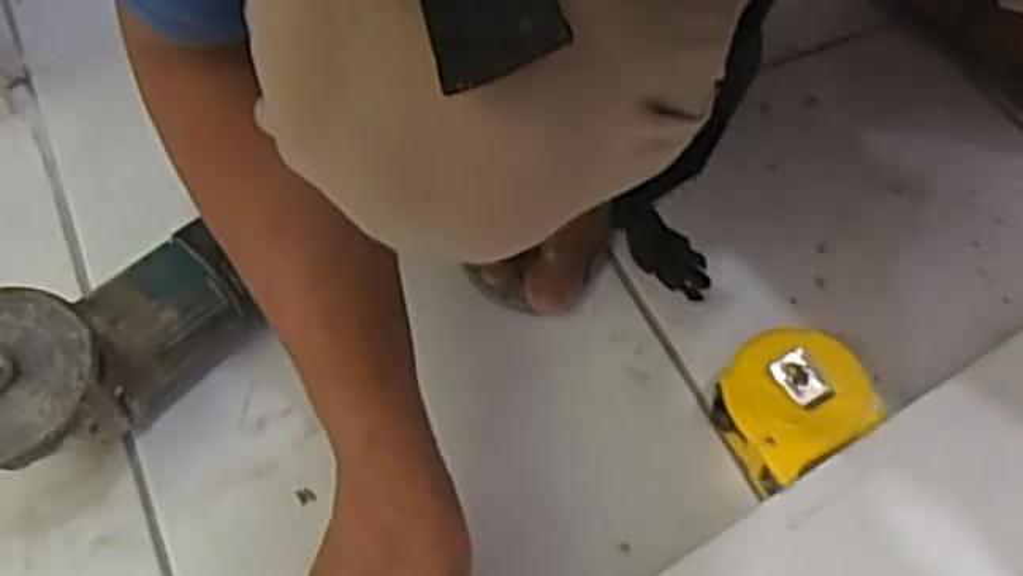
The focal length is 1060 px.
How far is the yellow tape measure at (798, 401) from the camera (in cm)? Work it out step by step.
Opposite edges: (724, 443), (855, 354)
Real size ≈ 8.5 cm
Size in the image = √((855 − 724)² + (443 − 354)²) = 158 px
Depth = focal length × real size ÷ size in the image = 1060 × 8.5 ÷ 158 = 57.0 cm
